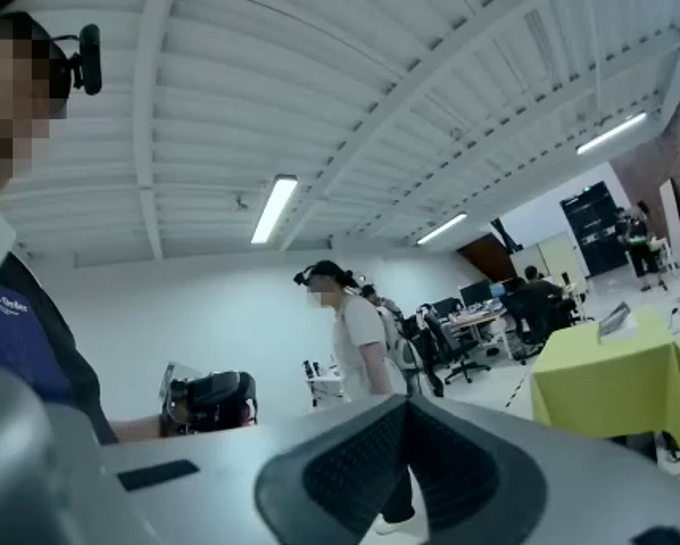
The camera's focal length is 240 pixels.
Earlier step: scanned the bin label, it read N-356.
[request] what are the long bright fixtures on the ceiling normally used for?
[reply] They're used to light up the room.
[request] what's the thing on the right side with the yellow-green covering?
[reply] It's a table draped with a yellow-green cloth.
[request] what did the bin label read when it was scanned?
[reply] N-356
[request] Depth estimate for the spot at pixel <493, 394>, please. (Unit: feet)
[reply] Roughly 6.8 ft.
[request] i need the depth for the spot seen at <615, 321>
(Unit: feet)
[reply] 1.9 ft.
[request] Tell me if the spot at pixel <471, 347> is nearer to the camera than 20 ft.
[reply] Yes.
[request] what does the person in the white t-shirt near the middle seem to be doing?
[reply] standing, looking down
[request] Distance, the spot at pixel <374, 121> to the spot seen at <615, 321>? (Unit: feet)
[reply] Estimated: 7.3 ft.
